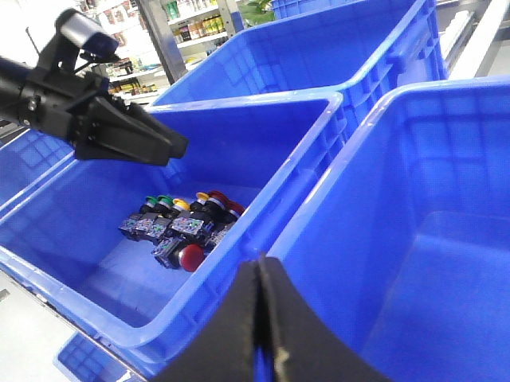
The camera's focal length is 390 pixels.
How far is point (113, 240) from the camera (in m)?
0.685
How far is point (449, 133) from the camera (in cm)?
38.1
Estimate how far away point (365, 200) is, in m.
0.351
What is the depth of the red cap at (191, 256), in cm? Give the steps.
Actual span ~ 3.7 cm
Endpoints: (182, 267), (201, 247)
Apparent span = sqrt((201 - 182)**2 + (267 - 247)**2) = 28 px
Depth = focal length * actual span / apparent span = 390 * 3.7 / 28 = 51.5 cm
